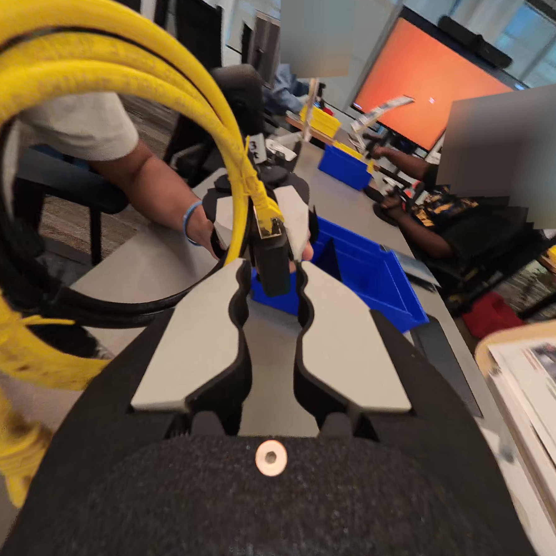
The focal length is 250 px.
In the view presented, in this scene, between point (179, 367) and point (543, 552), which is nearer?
point (179, 367)

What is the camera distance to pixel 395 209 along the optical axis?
1152 millimetres

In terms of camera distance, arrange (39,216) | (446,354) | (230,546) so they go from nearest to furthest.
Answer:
(230,546)
(39,216)
(446,354)

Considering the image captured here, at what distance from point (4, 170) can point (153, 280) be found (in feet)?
0.663

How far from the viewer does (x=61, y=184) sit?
411 mm

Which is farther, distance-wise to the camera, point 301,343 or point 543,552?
point 543,552

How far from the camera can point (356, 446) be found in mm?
50

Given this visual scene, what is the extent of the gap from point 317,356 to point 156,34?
0.103 metres

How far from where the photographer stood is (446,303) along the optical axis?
1455 mm

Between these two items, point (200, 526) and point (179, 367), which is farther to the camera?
point (179, 367)

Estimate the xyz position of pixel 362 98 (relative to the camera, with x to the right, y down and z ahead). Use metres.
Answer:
(1.056, -2.234, 3.221)

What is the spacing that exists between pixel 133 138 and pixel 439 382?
0.490 meters

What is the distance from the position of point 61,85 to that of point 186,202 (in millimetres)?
373

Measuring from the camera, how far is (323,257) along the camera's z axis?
1.848ft

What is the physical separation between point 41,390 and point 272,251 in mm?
260

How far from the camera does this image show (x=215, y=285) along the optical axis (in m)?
0.104

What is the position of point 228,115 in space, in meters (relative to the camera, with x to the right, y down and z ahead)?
(-0.020, -0.067, 0.106)

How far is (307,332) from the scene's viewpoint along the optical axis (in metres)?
0.083

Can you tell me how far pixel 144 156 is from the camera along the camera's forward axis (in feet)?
1.398

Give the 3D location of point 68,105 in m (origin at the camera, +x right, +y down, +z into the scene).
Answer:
(-0.256, -0.210, 0.309)

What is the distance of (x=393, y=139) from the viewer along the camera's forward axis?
11.260 ft

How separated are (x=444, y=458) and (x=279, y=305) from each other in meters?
0.373

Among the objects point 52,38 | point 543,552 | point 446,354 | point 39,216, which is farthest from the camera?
point 446,354
